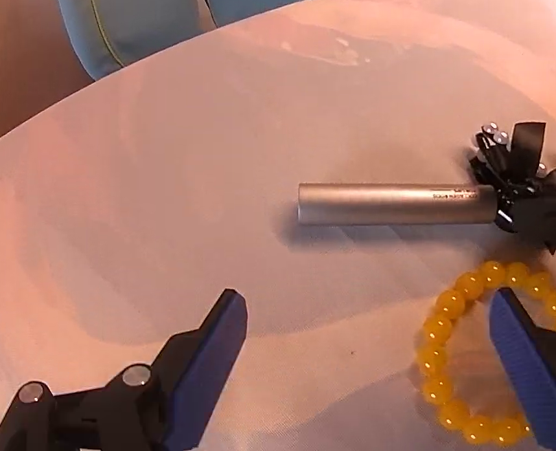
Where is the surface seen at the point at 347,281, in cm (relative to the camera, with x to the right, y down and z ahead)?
(2.7, 2.3, 15.6)

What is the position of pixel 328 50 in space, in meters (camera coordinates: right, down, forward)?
(0.027, -0.102, 0.216)

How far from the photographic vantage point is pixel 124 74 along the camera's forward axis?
0.220m

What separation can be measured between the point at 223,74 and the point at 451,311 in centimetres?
17.0

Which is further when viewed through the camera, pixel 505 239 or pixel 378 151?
pixel 378 151

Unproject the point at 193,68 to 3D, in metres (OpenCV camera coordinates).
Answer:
(-0.052, -0.089, 0.216)

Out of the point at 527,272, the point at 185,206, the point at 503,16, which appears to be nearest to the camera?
the point at 527,272

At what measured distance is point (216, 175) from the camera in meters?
0.183

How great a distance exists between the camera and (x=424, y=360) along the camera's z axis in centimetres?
13.3

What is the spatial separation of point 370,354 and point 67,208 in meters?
0.157

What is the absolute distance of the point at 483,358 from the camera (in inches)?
5.32

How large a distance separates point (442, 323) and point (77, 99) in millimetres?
231

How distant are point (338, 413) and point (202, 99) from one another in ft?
0.542

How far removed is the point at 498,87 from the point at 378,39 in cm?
7.9

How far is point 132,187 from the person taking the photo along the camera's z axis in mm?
184

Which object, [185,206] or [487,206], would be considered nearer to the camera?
[487,206]

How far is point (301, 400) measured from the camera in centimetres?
13.8

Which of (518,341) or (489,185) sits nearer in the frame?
(518,341)

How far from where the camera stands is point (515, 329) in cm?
8.8

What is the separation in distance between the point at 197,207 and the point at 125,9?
454mm

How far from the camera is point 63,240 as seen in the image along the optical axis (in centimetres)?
17.5

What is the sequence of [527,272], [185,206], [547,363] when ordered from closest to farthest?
[547,363] → [527,272] → [185,206]

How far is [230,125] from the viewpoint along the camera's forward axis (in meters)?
0.195
